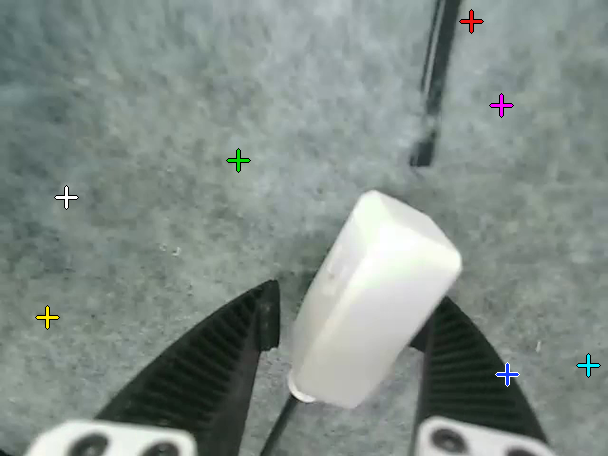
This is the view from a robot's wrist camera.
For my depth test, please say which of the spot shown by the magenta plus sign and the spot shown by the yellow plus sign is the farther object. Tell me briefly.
Farther: the spot shown by the yellow plus sign

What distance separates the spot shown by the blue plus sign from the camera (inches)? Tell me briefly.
Somewhere near 3.5 inches.

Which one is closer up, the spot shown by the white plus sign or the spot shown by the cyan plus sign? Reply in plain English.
The spot shown by the white plus sign, by the look of it.

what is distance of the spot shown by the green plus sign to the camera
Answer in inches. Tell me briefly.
Approximately 4.3 inches.

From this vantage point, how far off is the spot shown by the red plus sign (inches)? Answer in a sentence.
The depth is 3.8 inches.

